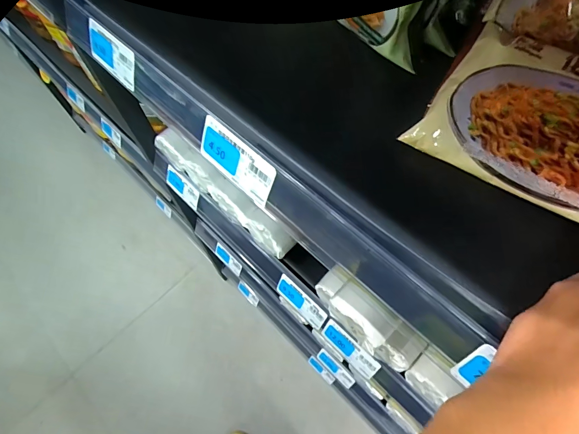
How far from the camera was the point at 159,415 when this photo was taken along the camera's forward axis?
1073 millimetres

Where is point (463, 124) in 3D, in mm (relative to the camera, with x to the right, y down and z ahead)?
(112, -59, 235)

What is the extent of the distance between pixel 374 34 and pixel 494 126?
120 mm

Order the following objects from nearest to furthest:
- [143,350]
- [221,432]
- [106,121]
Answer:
[106,121], [221,432], [143,350]

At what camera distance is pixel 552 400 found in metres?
0.14

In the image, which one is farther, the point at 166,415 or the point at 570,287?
the point at 166,415

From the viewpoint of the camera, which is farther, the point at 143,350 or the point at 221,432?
the point at 143,350

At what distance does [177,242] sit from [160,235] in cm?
6.8

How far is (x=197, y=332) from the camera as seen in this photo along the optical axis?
3.761 feet

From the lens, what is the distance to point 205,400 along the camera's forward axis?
41.92 inches

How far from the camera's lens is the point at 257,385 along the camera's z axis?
1049mm

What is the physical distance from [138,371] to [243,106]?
3.505 feet

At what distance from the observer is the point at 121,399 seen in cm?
108.3

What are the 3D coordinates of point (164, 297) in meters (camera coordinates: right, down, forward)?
(-0.390, 0.253, 1.148)

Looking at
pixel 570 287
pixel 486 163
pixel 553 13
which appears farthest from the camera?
pixel 553 13

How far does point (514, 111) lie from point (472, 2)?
14.1 cm

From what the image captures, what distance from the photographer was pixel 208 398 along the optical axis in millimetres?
1066

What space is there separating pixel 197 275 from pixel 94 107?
21.91 inches

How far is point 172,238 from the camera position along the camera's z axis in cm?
115.6

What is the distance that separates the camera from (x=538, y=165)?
0.715ft

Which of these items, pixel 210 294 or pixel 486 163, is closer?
pixel 486 163

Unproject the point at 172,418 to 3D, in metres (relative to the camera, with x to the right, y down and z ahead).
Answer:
(-0.339, 0.585, 1.064)
